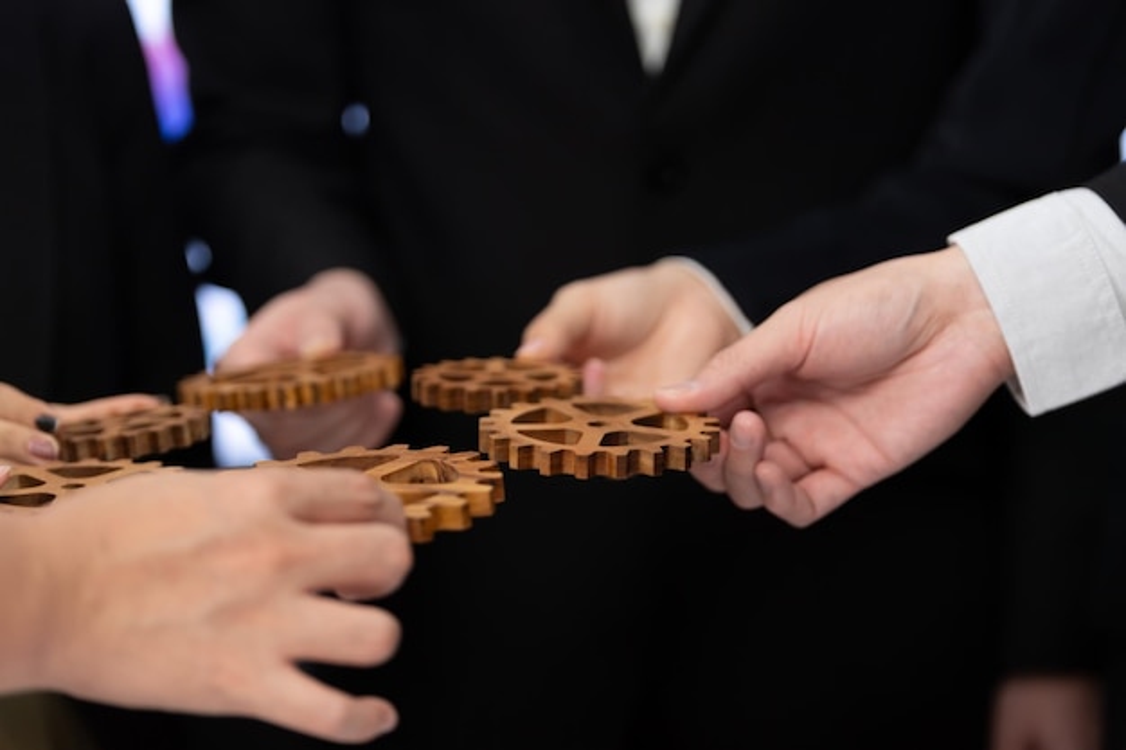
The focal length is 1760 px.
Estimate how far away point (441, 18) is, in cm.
88.6
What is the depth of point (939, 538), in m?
0.877
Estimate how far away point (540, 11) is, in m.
0.854
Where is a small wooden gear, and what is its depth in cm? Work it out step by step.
Position in the image: (421, 482)
Edges: (258, 463), (500, 500)
Apparent size = √((500 - 258)² + (500 - 463)²) = 245 px
True size ≈ 8.7 cm
Depth = focal length · true size / apparent size = 1760 · 8.7 / 245 = 62.5 cm
